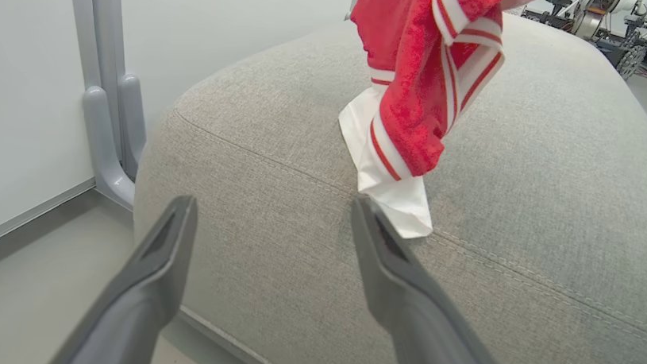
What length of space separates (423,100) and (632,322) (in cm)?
20.4

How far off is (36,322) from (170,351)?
20.0 cm

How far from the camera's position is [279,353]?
384 millimetres

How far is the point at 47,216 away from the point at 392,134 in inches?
26.32

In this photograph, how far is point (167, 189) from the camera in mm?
367

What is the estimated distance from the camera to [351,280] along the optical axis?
12.34 inches

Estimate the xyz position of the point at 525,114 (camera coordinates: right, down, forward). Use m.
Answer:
(0.207, -0.068, 0.434)

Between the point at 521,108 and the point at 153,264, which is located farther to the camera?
the point at 521,108

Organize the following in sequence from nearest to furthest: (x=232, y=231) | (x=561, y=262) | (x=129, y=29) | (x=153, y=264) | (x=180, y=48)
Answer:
(x=153, y=264), (x=561, y=262), (x=232, y=231), (x=129, y=29), (x=180, y=48)

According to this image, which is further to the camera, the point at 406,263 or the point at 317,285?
the point at 317,285

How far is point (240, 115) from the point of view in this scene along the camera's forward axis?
1.216ft

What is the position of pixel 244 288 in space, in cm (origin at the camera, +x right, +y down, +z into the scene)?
(-7.5, 10.4, 36.2)

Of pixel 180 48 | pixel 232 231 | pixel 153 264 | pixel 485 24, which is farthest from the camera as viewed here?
pixel 180 48

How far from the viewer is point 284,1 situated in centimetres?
96.7

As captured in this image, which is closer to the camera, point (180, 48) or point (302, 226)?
point (302, 226)

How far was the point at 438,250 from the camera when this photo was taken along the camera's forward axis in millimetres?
300

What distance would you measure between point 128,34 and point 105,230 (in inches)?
13.37

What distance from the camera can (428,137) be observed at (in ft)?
0.88

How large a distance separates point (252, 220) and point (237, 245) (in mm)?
31

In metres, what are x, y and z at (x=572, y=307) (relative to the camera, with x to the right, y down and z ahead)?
(0.170, 0.087, 0.278)

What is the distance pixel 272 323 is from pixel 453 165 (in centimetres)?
22.0

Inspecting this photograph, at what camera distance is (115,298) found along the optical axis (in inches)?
2.74

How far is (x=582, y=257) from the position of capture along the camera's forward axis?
29.2 cm
